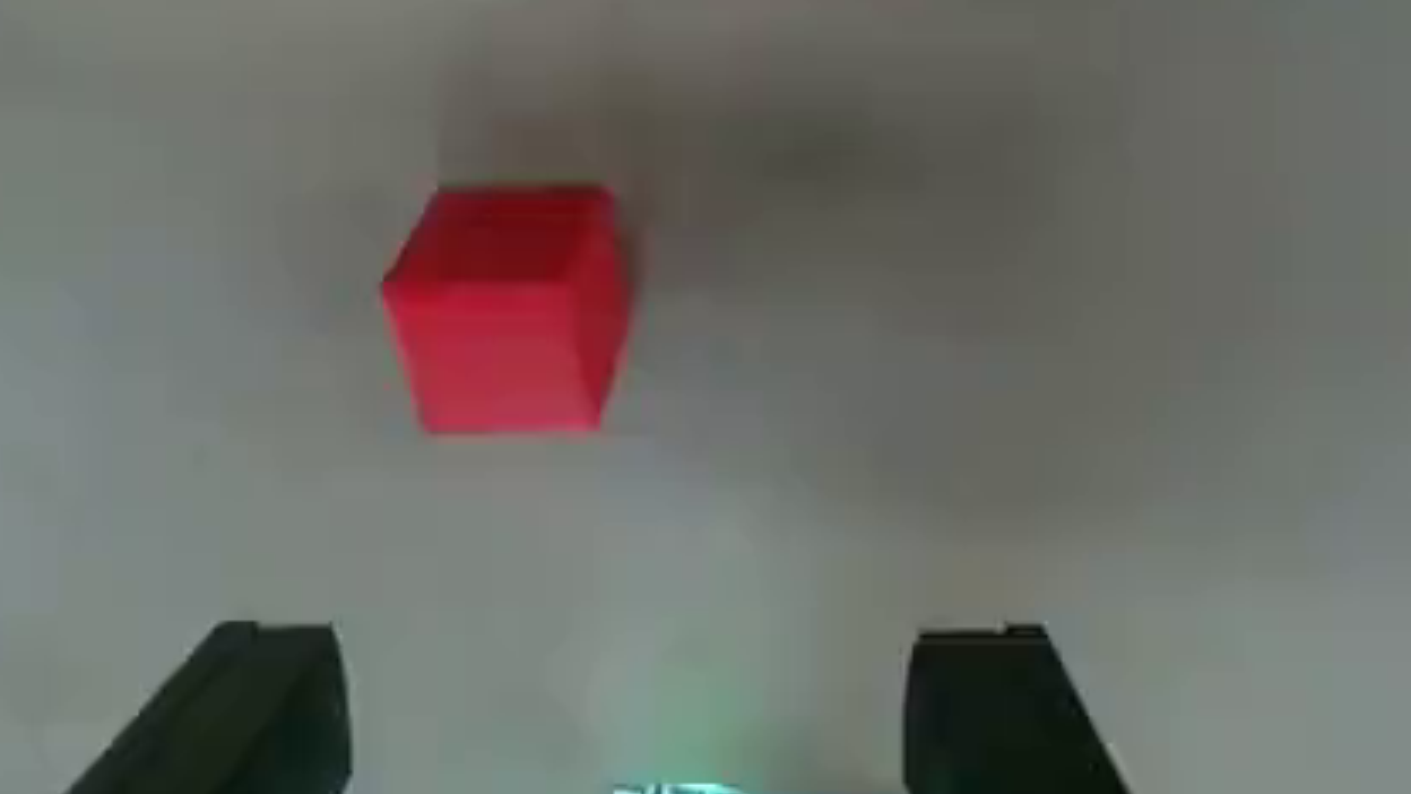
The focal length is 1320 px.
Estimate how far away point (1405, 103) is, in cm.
31.6
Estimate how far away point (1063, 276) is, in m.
0.35
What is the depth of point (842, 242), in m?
0.36
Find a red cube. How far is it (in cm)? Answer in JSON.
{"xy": [510, 296], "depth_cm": 32.2}
